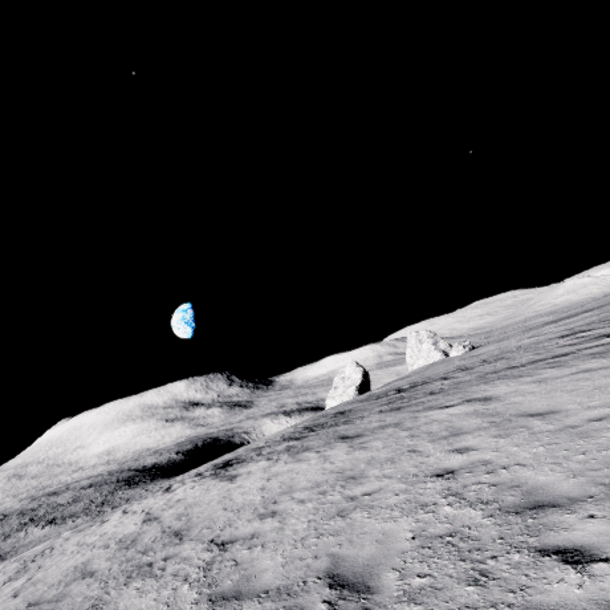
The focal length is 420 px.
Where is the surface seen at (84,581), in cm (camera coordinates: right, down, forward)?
(-457, 579, 833)

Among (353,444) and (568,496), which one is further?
(353,444)

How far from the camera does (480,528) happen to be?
5.11 metres

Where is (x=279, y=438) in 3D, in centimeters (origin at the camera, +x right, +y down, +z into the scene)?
(-129, 672, 2039)

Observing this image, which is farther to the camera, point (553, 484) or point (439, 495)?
point (439, 495)

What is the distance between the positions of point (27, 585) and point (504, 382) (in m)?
14.0

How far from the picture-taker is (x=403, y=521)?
6.01 m

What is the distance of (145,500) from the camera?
59.6ft

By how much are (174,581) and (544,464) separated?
606 cm

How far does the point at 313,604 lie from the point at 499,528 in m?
2.35

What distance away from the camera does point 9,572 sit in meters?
13.0

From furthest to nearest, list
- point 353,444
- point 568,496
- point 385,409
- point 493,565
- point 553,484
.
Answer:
1. point 385,409
2. point 353,444
3. point 553,484
4. point 568,496
5. point 493,565

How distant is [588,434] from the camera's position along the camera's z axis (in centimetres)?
685

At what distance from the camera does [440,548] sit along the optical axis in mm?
4953

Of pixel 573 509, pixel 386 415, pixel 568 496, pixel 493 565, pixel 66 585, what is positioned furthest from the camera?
pixel 386 415

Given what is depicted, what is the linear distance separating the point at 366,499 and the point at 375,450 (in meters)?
3.10

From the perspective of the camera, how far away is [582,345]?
14.9 m

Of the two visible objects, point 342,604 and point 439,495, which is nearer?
point 342,604

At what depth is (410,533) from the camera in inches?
219

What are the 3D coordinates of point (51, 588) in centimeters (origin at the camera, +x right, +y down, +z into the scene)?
(-544, 614, 859)

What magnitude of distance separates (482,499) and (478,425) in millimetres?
3823

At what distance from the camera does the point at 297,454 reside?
13.5 m

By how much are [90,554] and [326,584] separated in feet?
27.7
